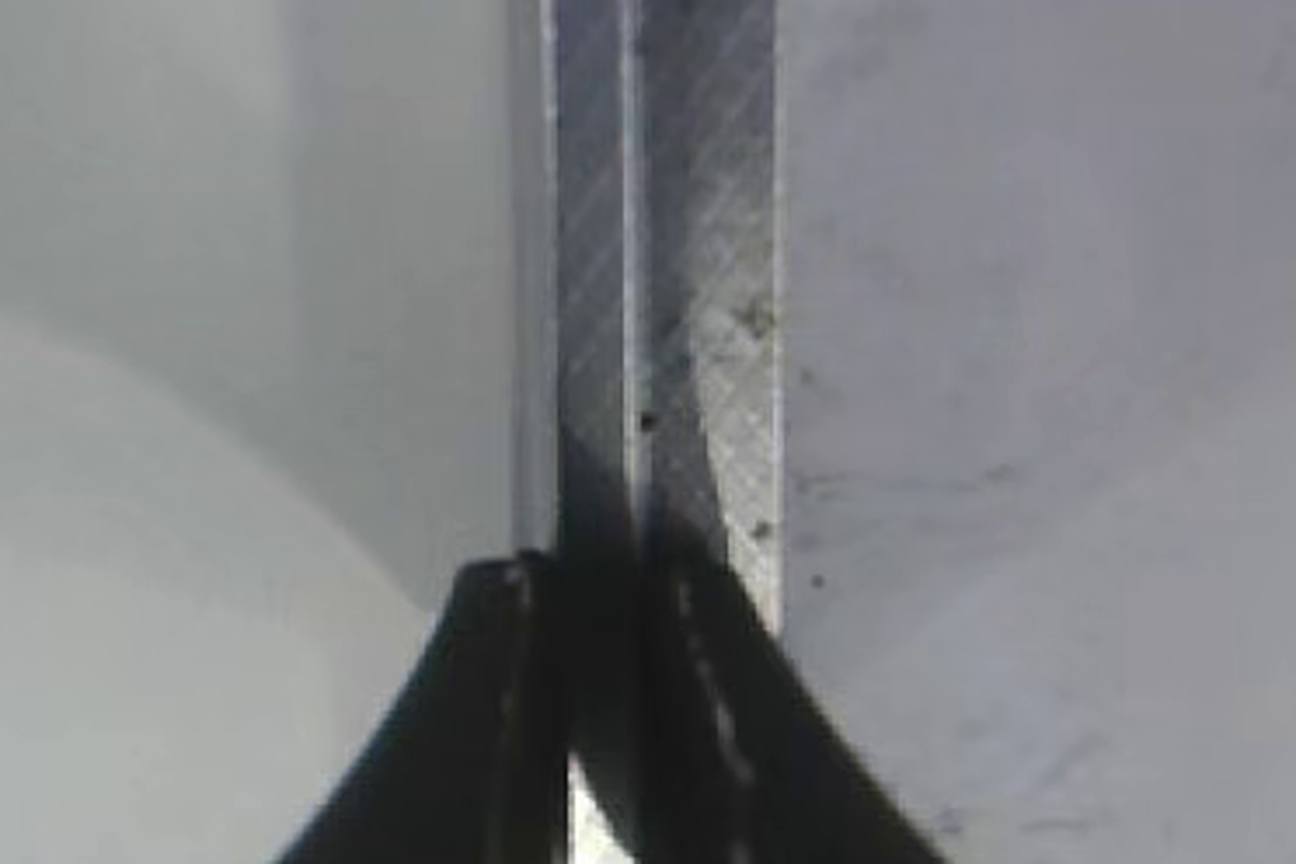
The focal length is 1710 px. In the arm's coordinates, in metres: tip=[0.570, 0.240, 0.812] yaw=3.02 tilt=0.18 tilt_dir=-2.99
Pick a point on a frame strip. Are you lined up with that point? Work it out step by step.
Frame strip: pixel (604, 583)
Where the gripper would land: (572, 631)
Offset right in the image ≈ 0.001 m
Offset up in the image ≈ 0.007 m
Image right, in the arm's axes = (cos(yaw), sin(yaw)) = (cos(3.02), sin(3.02)) = (-0.993, 0.121)
Image up, in the arm's axes = (-sin(yaw), cos(yaw)) = (-0.121, -0.993)
Move = offset right × image right + offset up × image up = 0.001 × (-0.993, 0.121) + 0.007 × (-0.121, -0.993) = (-0.002, -0.007) m
Target = tip + move = (0.570, 0.240) + (-0.002, -0.007) = (0.568, 0.233) m
Length of the move = √((-0.002)² + (-0.007)²) = 0.007 m
Lined up (within 0.02 m)? 0.007 < 0.02, so yes
